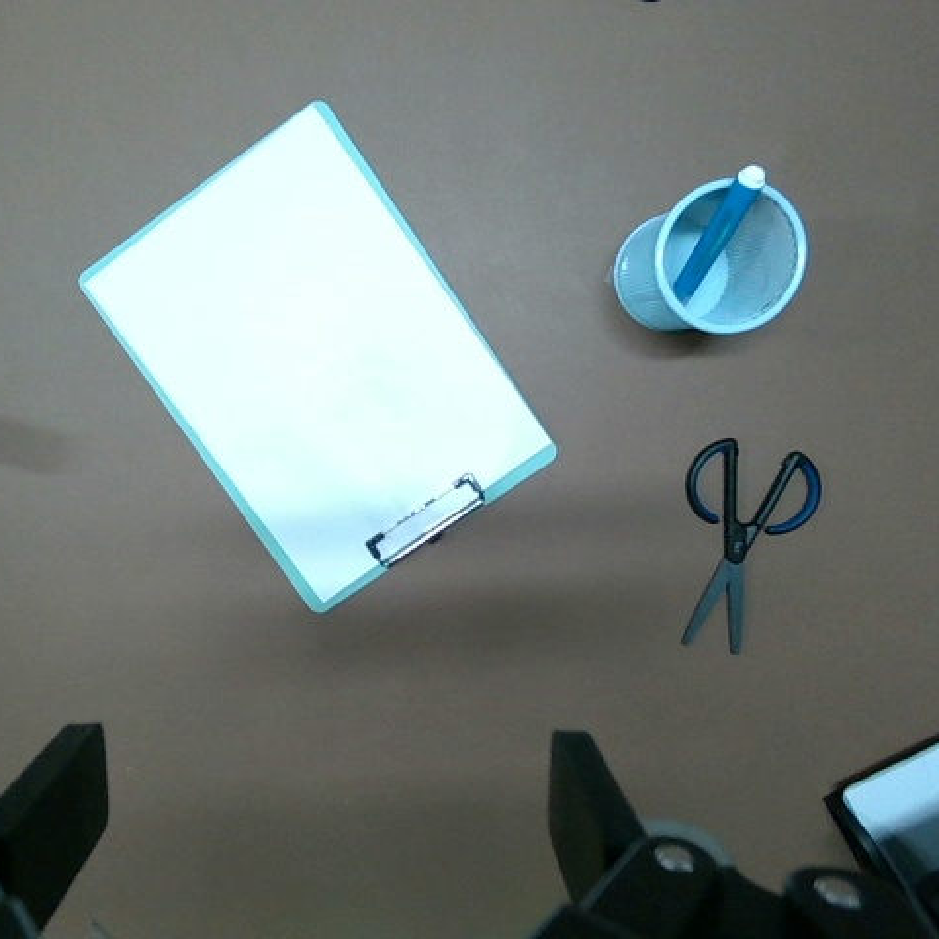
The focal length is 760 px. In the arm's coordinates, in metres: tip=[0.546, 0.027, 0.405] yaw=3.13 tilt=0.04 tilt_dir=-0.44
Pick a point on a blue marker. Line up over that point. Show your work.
Blue marker: at (746, 184)
Spot straight below the gripper: (386, 499)
Error right in the picture ≈ 0.207 m
Error up in the picture ≈ 0.192 m
Picture right, in the arm's axes = (cos(yaw), sin(yaw)) = (cos(3.13), sin(3.13)) = (-1.000, 0.012)
Picture up, in the arm's axes = (-sin(yaw), cos(yaw)) = (-0.012, -1.000)
Move = error right × picture right + error up × picture up = 0.207 × (-1.000, 0.012) + 0.192 × (-0.012, -1.000) = (-0.209, -0.190) m
New position = tip + move = (0.546, 0.027) + (-0.209, -0.190) = (0.337, -0.163) m
Length of the move = √((-0.209)² + (-0.190)²) = 0.282 m
Lined up already (within 0.02 m)? 0.282 ≥ 0.02, so no
